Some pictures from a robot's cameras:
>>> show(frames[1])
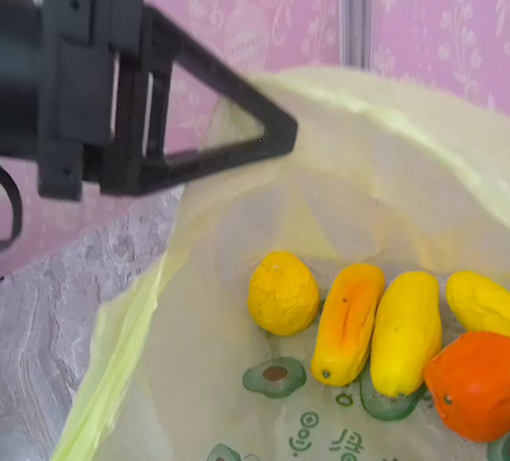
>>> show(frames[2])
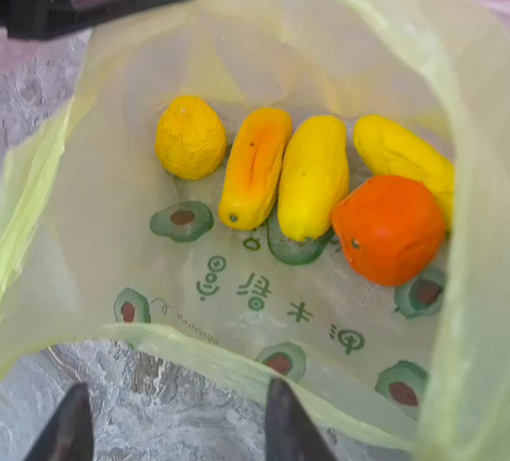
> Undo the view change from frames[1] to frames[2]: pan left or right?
Left
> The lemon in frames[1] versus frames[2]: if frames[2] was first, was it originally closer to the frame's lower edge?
No
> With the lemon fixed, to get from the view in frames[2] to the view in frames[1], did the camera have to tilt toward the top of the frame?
Yes
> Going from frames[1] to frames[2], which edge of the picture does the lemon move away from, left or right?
Right
